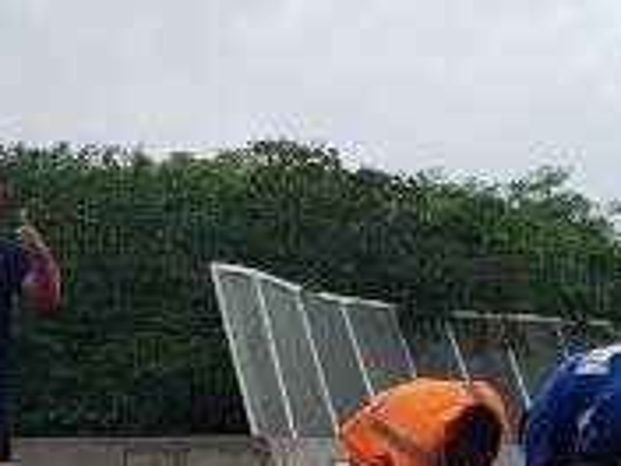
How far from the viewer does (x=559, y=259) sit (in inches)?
1952

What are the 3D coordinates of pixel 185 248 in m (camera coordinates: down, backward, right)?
(0.29, -49.44, -2.32)

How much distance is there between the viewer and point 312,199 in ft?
163

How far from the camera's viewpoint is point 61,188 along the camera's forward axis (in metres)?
55.2

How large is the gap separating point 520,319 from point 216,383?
1343 cm

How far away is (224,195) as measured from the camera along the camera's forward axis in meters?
51.7

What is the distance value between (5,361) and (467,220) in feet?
130

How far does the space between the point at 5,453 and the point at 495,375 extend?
2472cm

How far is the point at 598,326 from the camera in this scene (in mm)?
35500

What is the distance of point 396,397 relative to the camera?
10.2 metres

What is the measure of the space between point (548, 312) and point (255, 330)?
1754 cm

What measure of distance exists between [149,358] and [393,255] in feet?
15.7

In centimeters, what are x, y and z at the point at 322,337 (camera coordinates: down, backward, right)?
(116, -2976, 13)

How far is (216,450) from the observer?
1047 inches

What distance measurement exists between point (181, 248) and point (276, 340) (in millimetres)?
21304

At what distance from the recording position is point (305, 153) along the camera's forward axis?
175 ft

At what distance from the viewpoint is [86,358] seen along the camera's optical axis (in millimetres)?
47931

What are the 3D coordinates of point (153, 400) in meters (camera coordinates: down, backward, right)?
(2.97, -47.23, -2.77)
